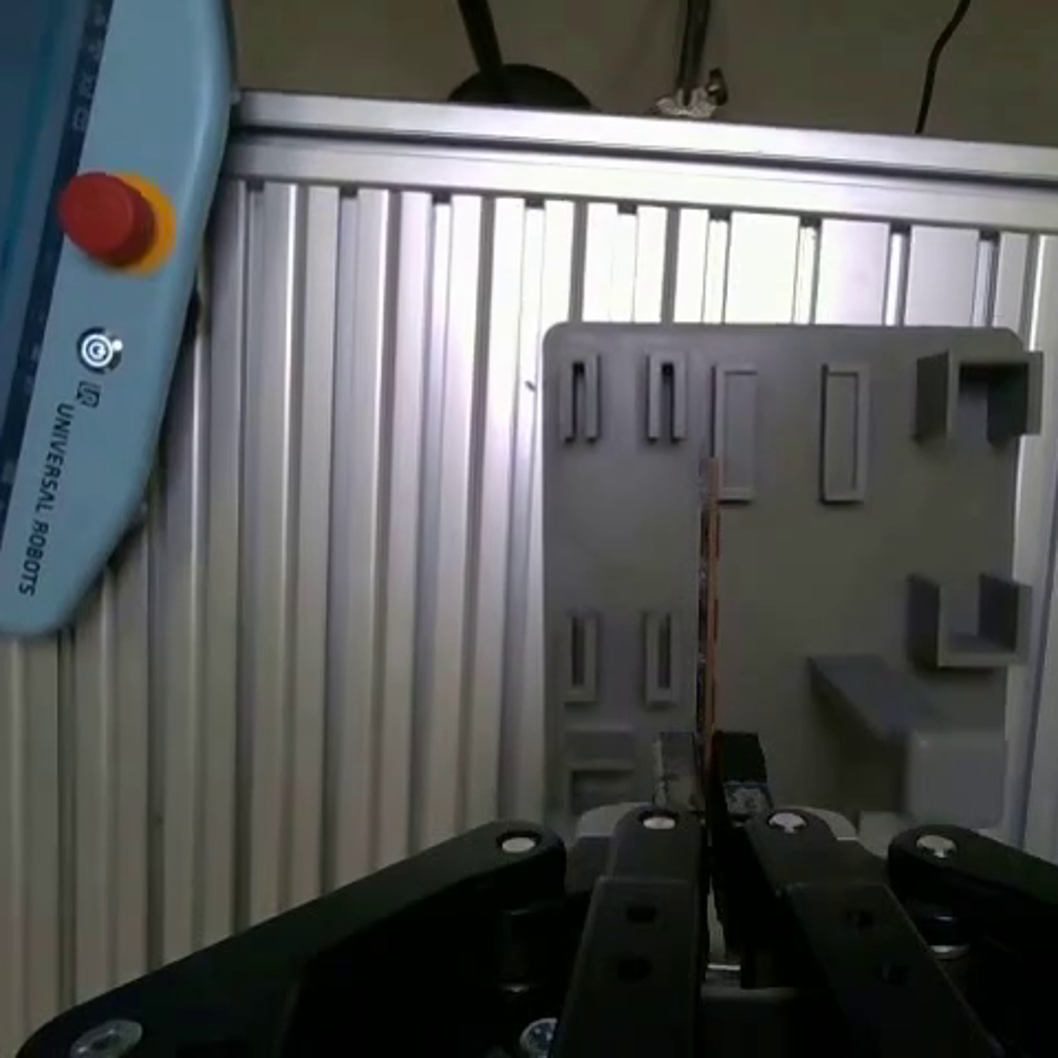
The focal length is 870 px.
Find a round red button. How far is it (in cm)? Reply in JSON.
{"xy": [109, 219], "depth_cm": 30.8}
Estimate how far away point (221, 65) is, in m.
0.32
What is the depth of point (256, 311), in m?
0.37
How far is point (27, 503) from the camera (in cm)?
34.1
